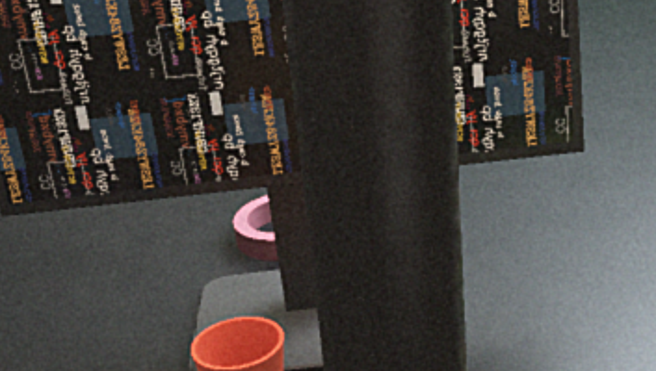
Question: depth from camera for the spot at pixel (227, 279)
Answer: About 1286 millimetres.

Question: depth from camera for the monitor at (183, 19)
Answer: About 1083 millimetres.

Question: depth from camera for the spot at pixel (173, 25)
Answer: About 1085 millimetres.

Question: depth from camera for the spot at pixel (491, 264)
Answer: About 1266 millimetres.

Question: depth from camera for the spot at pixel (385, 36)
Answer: About 458 millimetres.

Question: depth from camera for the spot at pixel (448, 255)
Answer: About 519 millimetres.

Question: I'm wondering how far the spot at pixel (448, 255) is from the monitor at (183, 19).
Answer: About 609 millimetres.

